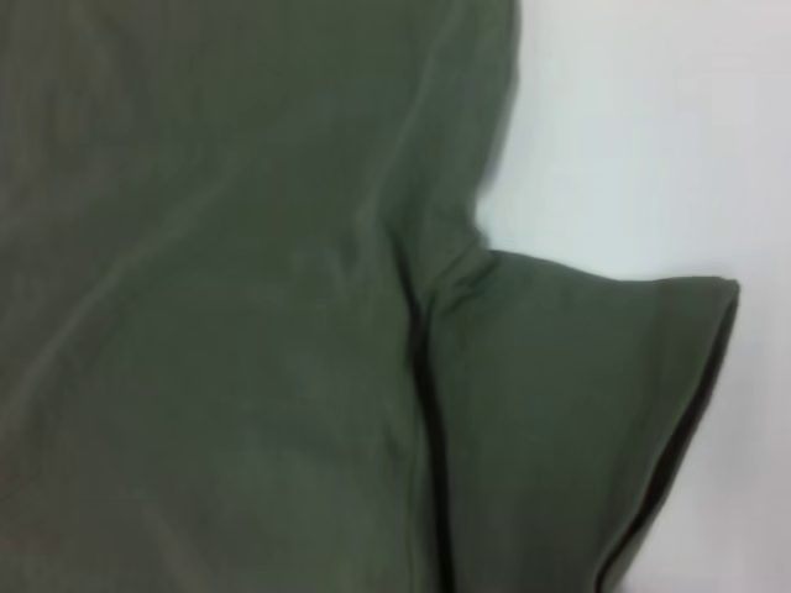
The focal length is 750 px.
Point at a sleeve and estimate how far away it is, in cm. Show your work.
Pixel: (575, 377)
Endpoints: (442, 418), (686, 447)
Size in the image = sqrt((686 - 442)^2 + (447 - 418)^2) = 246 px
Physical size ≈ 7.0 cm
Depth = focal length * physical size / size in the image = 750 * 7.0 / 246 = 21.3 cm
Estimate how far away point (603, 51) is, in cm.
26.4
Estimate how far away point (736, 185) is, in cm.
23.2
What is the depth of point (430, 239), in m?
0.25
